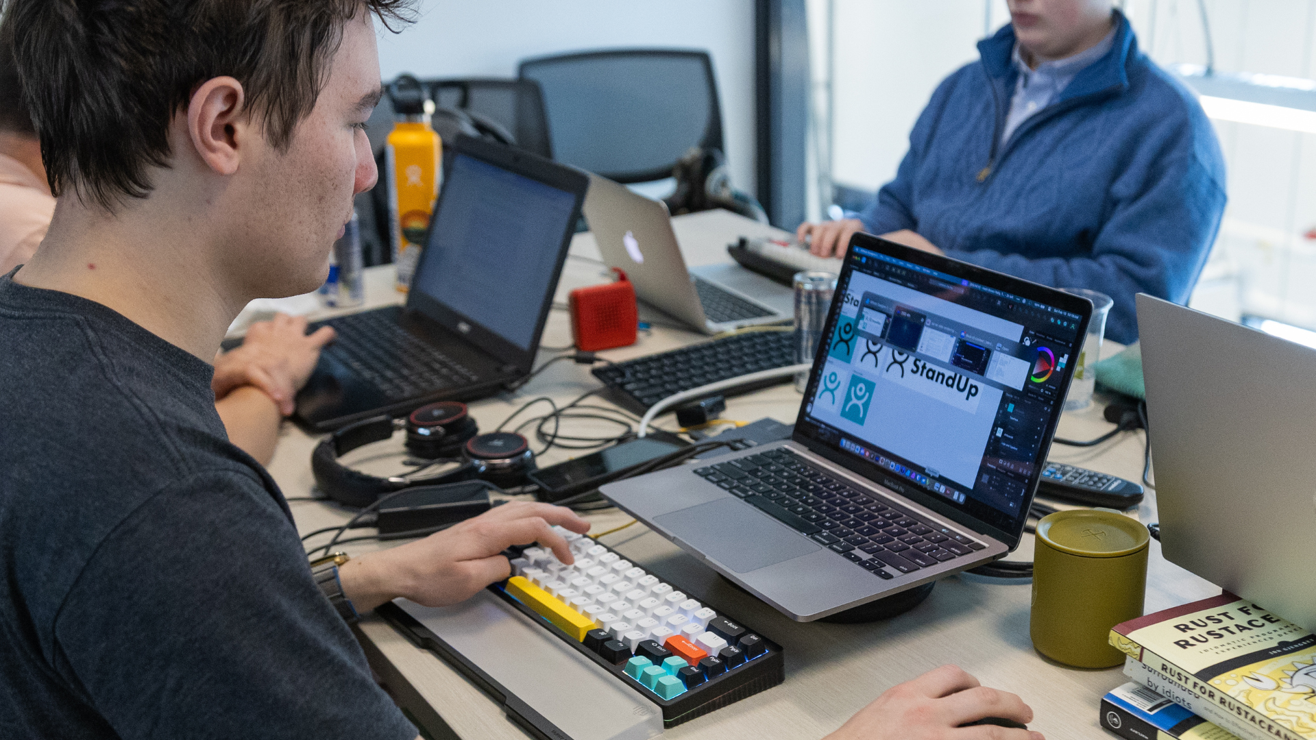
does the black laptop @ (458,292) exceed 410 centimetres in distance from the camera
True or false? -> false
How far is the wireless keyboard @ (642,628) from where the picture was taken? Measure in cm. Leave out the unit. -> 113
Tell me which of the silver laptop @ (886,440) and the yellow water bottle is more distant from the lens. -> yellow water bottle
